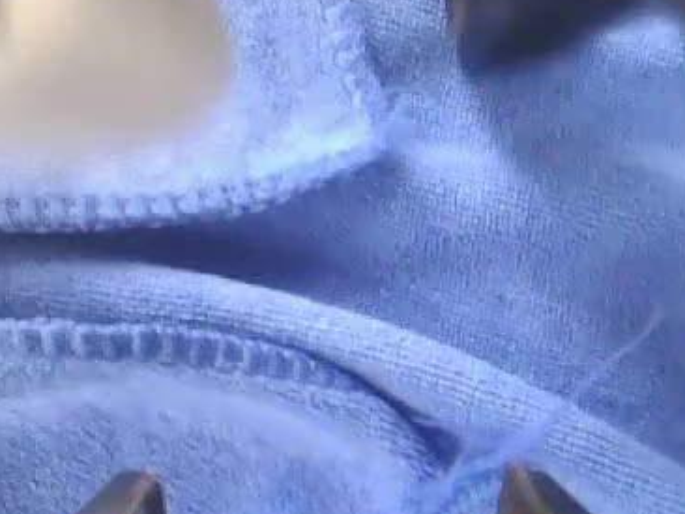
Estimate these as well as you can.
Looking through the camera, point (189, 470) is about 17.5 centimetres away.
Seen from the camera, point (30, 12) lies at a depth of 17.9 centimetres.
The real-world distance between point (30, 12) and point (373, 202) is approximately 7.6 centimetres.
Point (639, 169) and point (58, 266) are 10.8 centimetres apart.
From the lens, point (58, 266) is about 16.7 centimetres away.
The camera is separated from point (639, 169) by 17.4 centimetres.
